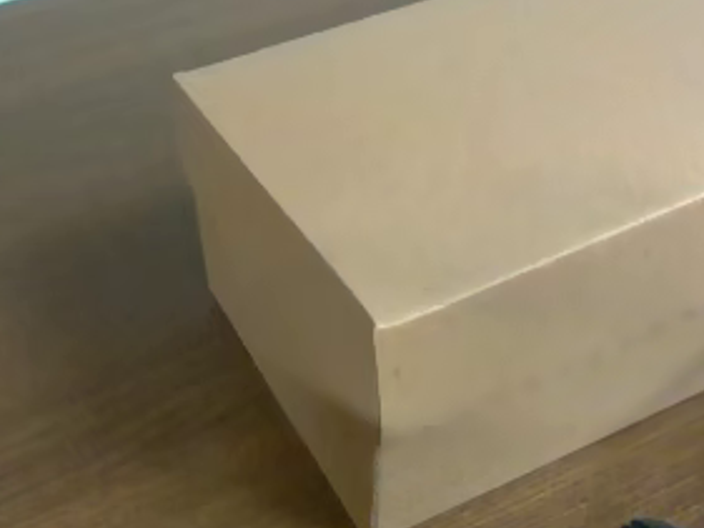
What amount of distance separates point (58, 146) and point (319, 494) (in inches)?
9.96

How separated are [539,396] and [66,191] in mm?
253

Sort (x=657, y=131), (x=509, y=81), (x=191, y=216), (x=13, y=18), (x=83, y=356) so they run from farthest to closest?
(x=13, y=18), (x=191, y=216), (x=83, y=356), (x=509, y=81), (x=657, y=131)

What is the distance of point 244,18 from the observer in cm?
52.6

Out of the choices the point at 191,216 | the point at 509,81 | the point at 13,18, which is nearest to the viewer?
the point at 509,81

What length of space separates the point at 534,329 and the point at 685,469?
0.317ft

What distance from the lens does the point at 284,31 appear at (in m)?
0.509

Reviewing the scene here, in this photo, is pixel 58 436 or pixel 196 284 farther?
pixel 196 284

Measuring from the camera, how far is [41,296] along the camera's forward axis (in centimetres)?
33.3

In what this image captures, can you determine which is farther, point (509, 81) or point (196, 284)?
point (196, 284)

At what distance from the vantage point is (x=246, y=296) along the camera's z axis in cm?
28.3

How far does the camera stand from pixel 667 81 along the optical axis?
0.254 meters

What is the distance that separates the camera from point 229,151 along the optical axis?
240 millimetres

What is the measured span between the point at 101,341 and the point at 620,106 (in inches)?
7.95

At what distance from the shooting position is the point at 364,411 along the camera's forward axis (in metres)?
0.212

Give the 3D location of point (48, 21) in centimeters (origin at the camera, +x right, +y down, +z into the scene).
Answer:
(-20.7, -16.7, 53.3)

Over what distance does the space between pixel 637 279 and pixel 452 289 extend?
0.064m

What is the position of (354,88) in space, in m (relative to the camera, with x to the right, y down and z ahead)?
(0.000, -0.055, 0.258)

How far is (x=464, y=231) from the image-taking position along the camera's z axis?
20.7 cm

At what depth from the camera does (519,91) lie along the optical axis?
0.832ft

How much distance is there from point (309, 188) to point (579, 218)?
68mm

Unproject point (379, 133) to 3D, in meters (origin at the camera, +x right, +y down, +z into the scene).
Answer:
(0.007, -0.038, 0.240)

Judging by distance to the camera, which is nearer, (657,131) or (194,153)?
(657,131)
